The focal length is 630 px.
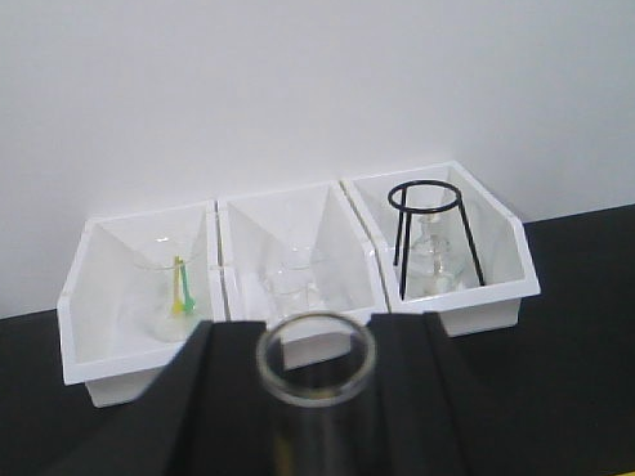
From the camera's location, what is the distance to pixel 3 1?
65.3cm

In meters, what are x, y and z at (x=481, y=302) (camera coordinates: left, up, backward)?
(-0.165, -0.065, -0.645)

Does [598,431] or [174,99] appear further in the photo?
[174,99]

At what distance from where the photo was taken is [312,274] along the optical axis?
0.800 meters

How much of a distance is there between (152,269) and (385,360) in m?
0.723

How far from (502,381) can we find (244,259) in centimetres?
33.5

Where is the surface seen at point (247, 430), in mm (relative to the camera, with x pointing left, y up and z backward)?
(9, -26, -88)

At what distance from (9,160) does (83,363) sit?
0.894 feet

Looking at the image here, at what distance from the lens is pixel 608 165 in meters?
0.880

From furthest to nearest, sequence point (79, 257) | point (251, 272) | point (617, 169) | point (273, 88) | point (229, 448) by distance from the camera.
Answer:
point (617, 169) → point (251, 272) → point (273, 88) → point (79, 257) → point (229, 448)

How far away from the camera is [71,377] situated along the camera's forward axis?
602 millimetres

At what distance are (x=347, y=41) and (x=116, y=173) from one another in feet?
1.035

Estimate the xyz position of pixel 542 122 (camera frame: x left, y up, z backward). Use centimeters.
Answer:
(-29.6, 15.2, -83.1)

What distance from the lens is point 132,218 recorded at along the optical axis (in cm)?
77.7

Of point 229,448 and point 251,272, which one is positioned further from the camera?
point 251,272

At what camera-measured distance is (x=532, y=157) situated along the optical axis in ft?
2.797

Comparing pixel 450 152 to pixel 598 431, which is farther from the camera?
pixel 450 152

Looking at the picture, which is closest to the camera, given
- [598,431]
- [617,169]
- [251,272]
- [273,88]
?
[598,431]

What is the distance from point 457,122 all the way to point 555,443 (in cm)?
41.2

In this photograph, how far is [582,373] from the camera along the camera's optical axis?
624 mm

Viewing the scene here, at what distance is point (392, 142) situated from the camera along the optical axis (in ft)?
2.644

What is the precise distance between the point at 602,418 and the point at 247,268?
1.381 ft

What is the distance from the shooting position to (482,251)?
0.739m
